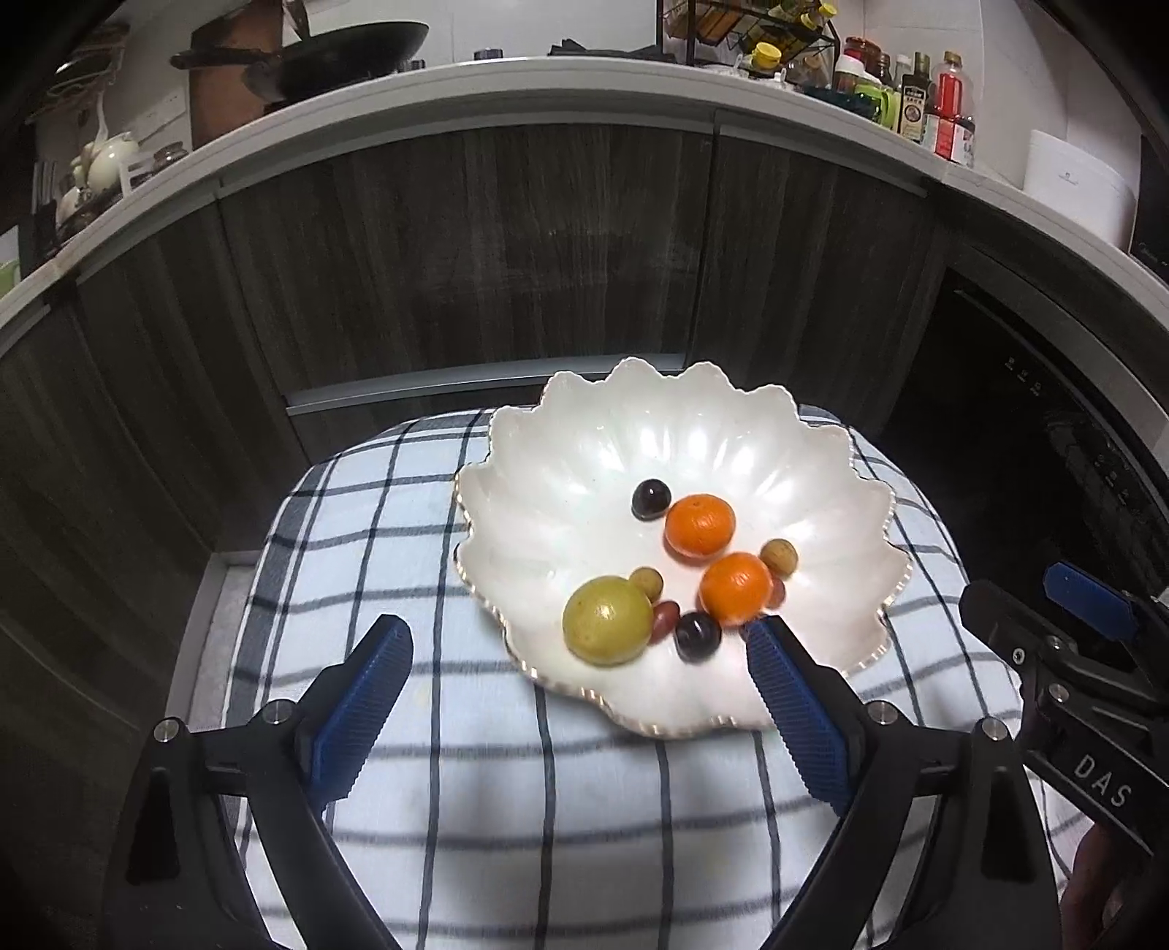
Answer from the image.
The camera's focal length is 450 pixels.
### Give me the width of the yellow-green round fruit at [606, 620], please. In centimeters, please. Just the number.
4.8

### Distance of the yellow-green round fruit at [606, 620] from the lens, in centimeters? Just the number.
22.2

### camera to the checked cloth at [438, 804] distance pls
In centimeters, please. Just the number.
19.0

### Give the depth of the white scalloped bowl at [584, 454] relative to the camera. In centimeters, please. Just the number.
34.3

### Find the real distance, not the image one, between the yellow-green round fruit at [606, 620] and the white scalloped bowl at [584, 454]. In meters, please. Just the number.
0.155

